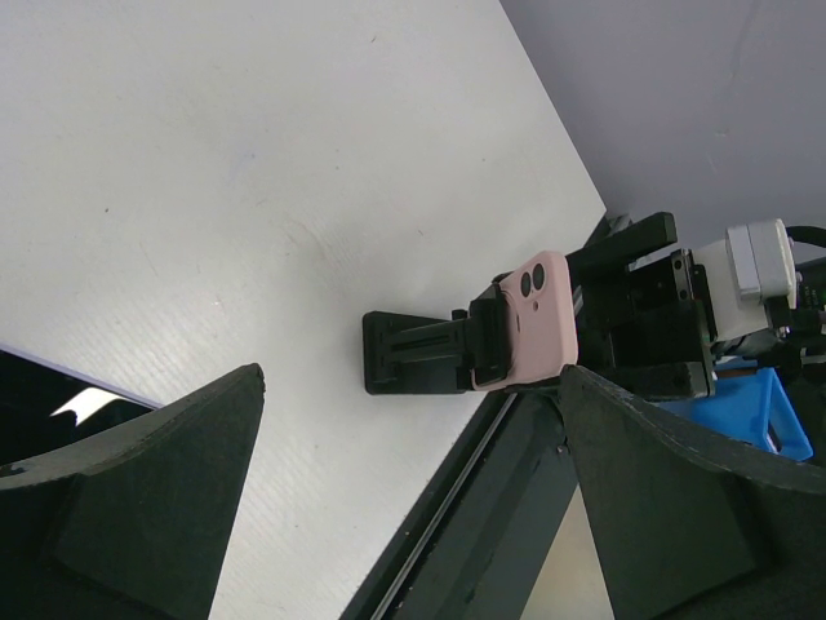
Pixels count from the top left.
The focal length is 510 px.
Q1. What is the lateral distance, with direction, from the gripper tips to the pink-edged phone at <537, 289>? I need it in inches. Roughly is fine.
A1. 3 in to the right, more or less.

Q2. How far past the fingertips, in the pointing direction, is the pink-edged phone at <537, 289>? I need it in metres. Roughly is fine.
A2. About 0.13 m along the axis.

